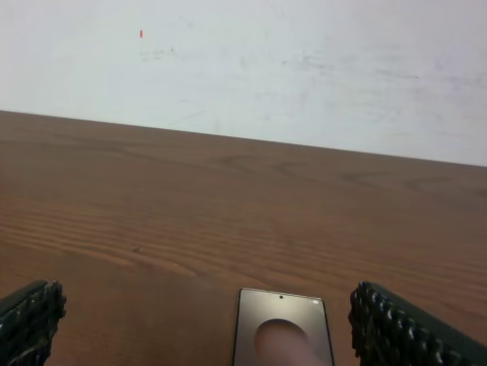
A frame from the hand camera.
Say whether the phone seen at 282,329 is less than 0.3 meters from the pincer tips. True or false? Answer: true
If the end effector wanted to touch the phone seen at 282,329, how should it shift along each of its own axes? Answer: right 0.063 meters, then down 0.156 meters, then forward 0.120 meters
